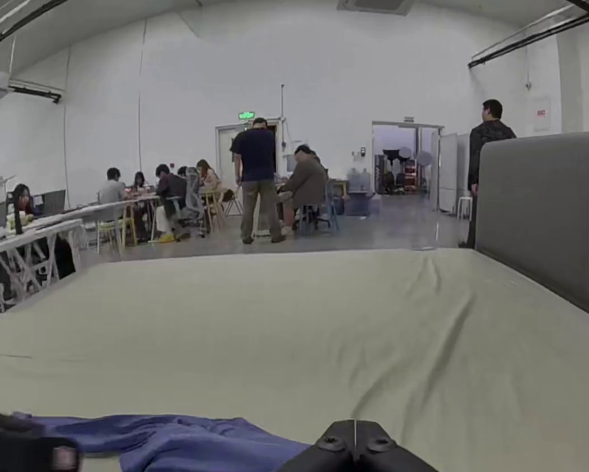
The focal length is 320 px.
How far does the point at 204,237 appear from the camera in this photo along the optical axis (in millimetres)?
4882

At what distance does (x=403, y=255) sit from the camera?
128.4cm

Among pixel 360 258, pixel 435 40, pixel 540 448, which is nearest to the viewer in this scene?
pixel 540 448

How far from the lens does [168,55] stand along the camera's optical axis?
6.641 meters

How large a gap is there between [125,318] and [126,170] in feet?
24.763

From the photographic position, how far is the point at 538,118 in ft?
19.596

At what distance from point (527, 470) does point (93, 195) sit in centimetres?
904.5

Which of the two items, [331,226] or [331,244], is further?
[331,226]

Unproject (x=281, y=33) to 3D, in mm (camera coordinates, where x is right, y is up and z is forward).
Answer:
(-473, 4641, 6506)

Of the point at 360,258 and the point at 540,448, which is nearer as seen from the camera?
the point at 540,448

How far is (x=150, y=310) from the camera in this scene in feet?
2.844

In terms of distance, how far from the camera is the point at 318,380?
49.9 centimetres

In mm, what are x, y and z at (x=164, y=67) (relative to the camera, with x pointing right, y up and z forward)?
(-3190, 4028, 6697)

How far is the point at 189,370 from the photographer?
55.6 cm

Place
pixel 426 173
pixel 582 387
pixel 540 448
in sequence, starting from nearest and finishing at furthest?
pixel 540 448
pixel 582 387
pixel 426 173

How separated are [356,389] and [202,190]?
504.7 centimetres

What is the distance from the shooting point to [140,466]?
1.005ft

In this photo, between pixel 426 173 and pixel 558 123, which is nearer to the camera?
pixel 558 123

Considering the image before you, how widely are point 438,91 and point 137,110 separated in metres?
7.064

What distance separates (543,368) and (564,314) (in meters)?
0.312

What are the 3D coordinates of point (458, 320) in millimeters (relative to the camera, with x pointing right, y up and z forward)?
(384, -193, 658)

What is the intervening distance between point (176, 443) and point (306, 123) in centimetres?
715.3

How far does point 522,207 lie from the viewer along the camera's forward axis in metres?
0.932
